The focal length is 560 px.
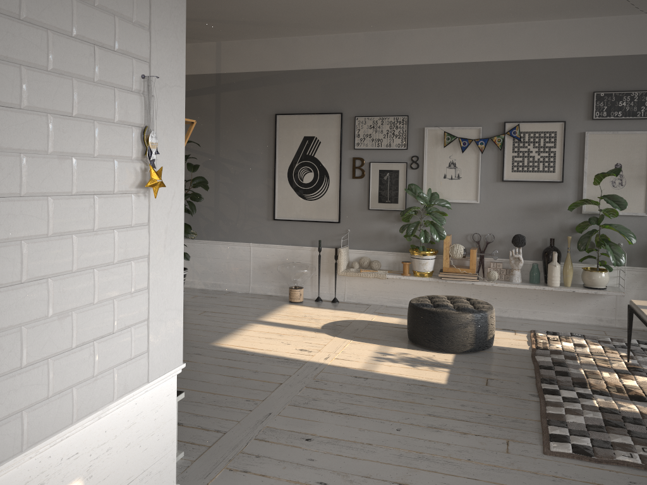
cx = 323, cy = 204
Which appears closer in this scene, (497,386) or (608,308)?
(497,386)

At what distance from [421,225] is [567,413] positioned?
2731 mm

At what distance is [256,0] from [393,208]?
255cm

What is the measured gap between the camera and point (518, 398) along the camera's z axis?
3587 millimetres

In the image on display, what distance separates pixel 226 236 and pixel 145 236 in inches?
187

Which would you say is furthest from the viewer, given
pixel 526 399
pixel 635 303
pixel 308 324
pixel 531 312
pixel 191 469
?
pixel 531 312

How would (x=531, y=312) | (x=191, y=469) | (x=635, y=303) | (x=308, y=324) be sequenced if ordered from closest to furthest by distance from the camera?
1. (x=191, y=469)
2. (x=635, y=303)
3. (x=308, y=324)
4. (x=531, y=312)

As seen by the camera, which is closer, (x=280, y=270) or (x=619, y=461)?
(x=619, y=461)

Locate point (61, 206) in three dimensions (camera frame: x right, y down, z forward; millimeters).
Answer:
(-783, 6, 1671)

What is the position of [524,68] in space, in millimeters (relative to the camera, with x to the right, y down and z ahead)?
(2023, -1370, 5638)

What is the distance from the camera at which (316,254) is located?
252 inches

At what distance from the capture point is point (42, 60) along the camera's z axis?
5.20ft

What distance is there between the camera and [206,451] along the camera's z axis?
281 centimetres

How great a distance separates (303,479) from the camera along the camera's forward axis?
2.56 meters

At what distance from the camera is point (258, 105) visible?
658cm

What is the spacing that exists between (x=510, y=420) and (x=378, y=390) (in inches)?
33.2

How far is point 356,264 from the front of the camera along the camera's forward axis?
6.12m

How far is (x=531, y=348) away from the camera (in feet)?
15.3

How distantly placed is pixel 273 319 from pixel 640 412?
317 cm

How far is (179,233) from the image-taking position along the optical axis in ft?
7.48

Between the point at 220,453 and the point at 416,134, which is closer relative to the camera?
the point at 220,453

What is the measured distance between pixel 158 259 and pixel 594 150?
4.70m

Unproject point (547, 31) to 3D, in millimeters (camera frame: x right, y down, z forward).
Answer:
(2226, -1715, 5557)
